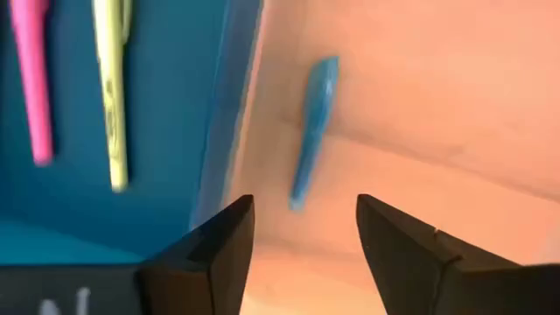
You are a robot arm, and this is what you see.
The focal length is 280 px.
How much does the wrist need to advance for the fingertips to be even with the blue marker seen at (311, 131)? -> 5.8 centimetres
